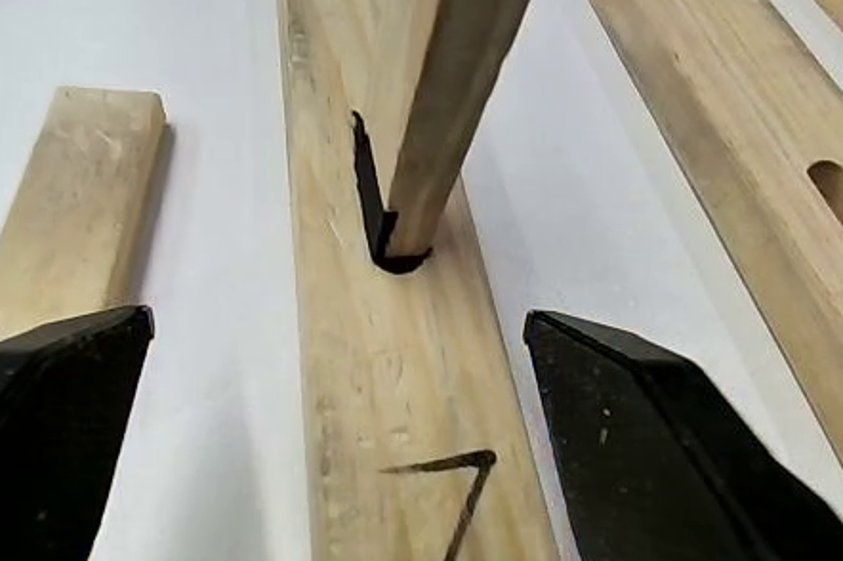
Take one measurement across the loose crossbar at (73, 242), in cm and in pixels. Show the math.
Actual span ≈ 2.9 cm
Opposite edges: (6, 216), (138, 268)
Span in pixels = √((138 - 6)² + (268 - 216)²) = 142 px
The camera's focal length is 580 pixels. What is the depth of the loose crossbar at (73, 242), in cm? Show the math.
Distance = focal length · actual span / span in pixels = 580 · 2.9 / 142 = 11.8 cm
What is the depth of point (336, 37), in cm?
14.9
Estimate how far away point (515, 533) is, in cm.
9.3
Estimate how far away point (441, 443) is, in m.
0.098
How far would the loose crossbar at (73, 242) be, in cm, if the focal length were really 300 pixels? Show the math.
Distance = focal length · actual span / span in pixels = 300 · 2.9 / 142 = 6.1 cm
